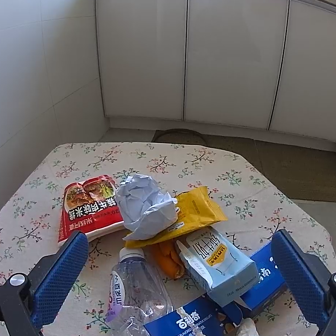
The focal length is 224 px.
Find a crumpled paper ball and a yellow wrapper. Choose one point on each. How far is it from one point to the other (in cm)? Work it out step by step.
Crumpled paper ball: at (145, 206), depth ≈ 26.7 cm
Yellow wrapper: at (200, 215), depth ≈ 28.0 cm
Gap in the image plane ≈ 6.9 cm
Depth gap = 28.0 − 26.7 = 1.3 cm
Distance = √(gap in the image plane² + depth gap²) = √(6.9² + 1.3²) = 7.0 cm
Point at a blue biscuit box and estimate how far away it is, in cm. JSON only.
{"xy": [192, 335], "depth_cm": 17.2}
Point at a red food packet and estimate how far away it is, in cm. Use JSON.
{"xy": [91, 208], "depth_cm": 28.6}
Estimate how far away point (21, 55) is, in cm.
44.3
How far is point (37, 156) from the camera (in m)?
0.60
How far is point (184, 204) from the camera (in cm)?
30.3
